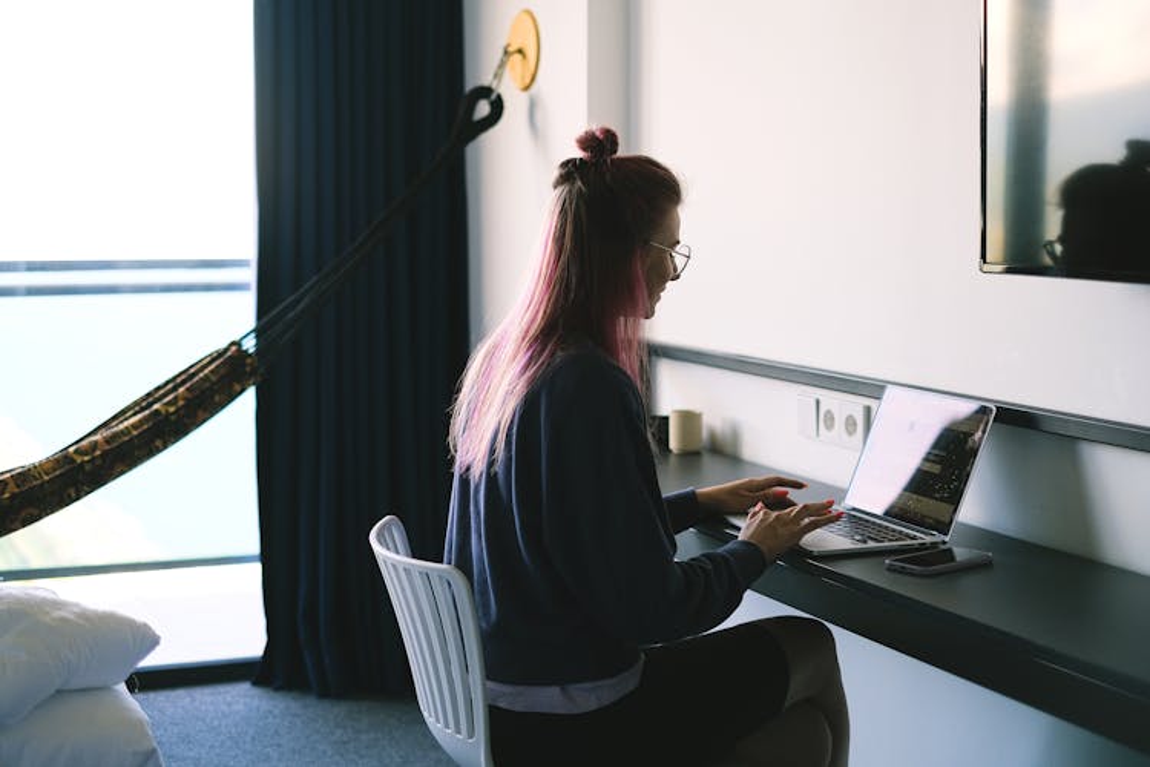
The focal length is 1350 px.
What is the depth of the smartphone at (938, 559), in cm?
177.0
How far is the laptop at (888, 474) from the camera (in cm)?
196.8
